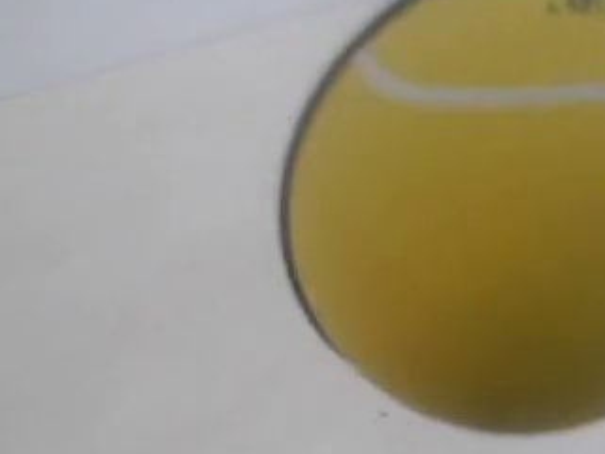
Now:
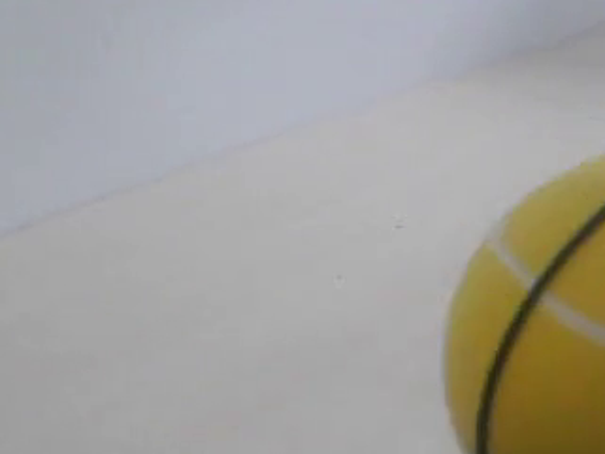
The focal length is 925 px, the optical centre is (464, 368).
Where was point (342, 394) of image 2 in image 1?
[255, 301]
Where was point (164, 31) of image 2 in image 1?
out of view
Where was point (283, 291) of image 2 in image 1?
[191, 192]
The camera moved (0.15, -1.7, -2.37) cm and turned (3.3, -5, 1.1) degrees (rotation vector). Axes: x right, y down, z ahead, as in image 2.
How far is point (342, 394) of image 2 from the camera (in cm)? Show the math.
Same point in image 1: (255, 301)
Lens distortion: small
Corrected for the turn = (255, 301) rotated by (-3.3, 5, -1.1) degrees = (338, 358)
Parallax in y = 358 - 394 = -36 px
Pixels from centre = 358 - 368 = -10 px
Depth = (focal length × move down - pixels from centre × move ahead) / parallax = (925 × (-1.7) - (-10) × (-2.37)) / (-36) = (-1572.5 - 23.7) / (-36) = -1596.2 / (-36) = 44.3 cm
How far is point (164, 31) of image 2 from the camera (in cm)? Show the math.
Same point in image 1: out of view, so can't triangulate
Depth by eye ≈ 59.8 cm
